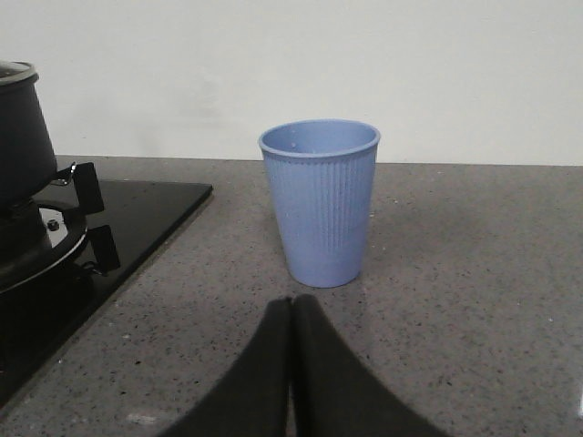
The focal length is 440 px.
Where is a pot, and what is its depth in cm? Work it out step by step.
Position in the image: (27, 155)
Edges: (28, 64), (28, 198)
Size in the image = 198 - 64 = 134 px
Real size ~ 10.3 cm
Distance from the camera = focal length * real size / size in the image = 440 * 10.3 / 134 = 33.8 cm
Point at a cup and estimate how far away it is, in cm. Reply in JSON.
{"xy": [319, 161], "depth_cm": 26.0}
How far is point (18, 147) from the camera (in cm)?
32.4
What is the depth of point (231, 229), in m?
0.413
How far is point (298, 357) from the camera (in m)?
0.086
